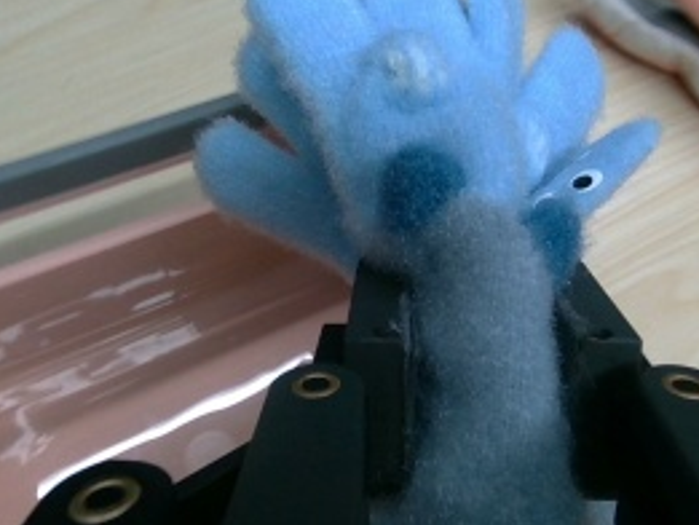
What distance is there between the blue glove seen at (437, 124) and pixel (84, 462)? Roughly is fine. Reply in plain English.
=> Somewhere around 16 cm.
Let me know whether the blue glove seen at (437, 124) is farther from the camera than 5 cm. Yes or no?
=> yes
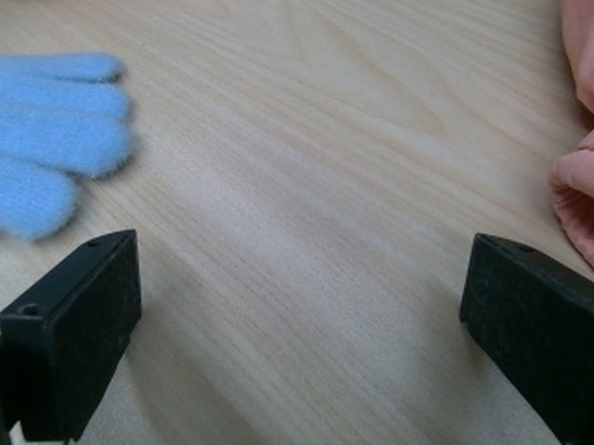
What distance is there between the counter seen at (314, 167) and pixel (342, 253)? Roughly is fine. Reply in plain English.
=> Somewhere around 3 cm.
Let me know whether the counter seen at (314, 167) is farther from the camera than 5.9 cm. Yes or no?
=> yes
